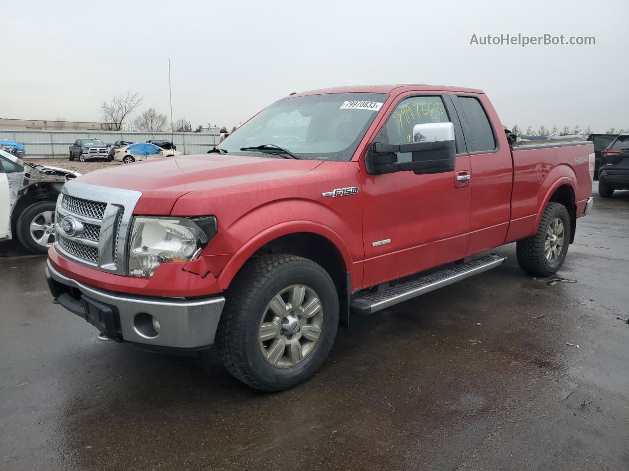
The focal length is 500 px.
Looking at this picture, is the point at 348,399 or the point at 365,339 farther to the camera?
the point at 365,339

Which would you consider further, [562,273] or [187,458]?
[562,273]

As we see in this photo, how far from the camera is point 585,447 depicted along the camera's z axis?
2.62 m

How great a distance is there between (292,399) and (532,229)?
349cm

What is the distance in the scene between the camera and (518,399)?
3.12 meters

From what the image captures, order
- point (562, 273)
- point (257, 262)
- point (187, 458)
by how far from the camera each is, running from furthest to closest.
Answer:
point (562, 273)
point (257, 262)
point (187, 458)

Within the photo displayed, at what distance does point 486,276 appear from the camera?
5.95 m

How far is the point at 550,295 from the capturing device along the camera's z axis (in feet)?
17.0

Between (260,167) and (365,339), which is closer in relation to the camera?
(260,167)

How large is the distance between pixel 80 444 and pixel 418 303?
3255 millimetres

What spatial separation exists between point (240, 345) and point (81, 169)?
23411mm

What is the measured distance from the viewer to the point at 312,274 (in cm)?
315

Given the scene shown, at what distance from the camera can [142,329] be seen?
9.14 ft

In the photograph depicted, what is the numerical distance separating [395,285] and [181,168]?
1.89m

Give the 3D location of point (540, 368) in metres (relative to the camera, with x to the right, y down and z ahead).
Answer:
(1.61, 0.95, 3.55)

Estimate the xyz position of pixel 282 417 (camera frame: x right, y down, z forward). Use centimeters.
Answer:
(-18, 106, 291)

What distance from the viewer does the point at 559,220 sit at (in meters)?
5.74

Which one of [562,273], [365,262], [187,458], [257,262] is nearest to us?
[187,458]

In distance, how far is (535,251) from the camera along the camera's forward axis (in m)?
5.53

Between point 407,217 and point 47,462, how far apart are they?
2730 millimetres

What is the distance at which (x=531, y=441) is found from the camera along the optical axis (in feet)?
8.77

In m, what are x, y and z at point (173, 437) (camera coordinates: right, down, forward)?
(-0.77, 1.10, 2.72)

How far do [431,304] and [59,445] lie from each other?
340cm
